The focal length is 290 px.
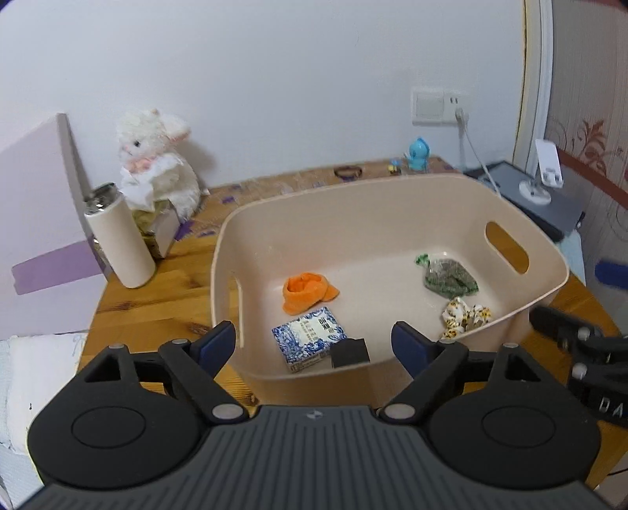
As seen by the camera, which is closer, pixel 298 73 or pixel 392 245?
pixel 392 245

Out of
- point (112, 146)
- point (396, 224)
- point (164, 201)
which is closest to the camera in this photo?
point (396, 224)

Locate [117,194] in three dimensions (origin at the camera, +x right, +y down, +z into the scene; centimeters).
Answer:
(-26.7, -8.1, 32.2)

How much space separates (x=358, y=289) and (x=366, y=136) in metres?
0.43

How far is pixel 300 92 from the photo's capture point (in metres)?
0.54

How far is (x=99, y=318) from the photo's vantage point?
0.34 metres

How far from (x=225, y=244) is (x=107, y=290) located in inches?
11.41

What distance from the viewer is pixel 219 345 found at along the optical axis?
0.12m

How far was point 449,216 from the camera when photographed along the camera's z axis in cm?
34.7

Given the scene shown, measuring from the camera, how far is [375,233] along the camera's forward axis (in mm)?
352

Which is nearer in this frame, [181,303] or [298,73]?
[181,303]

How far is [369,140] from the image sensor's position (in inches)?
25.13

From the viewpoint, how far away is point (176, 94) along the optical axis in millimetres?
477

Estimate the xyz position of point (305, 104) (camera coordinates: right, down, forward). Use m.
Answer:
(-0.022, -0.316, 0.558)

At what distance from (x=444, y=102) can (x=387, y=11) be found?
268mm

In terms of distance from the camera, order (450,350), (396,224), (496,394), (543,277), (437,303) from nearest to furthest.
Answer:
(496,394)
(450,350)
(543,277)
(437,303)
(396,224)

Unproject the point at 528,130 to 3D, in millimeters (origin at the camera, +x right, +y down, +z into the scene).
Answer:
(653, -386, 663)

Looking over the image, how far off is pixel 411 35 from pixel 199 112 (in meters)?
0.49

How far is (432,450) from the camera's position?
0.150ft

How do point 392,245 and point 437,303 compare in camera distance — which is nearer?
point 437,303

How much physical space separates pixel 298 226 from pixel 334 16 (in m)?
0.47

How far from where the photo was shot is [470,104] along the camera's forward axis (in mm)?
614

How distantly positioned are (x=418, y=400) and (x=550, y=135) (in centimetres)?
96.0
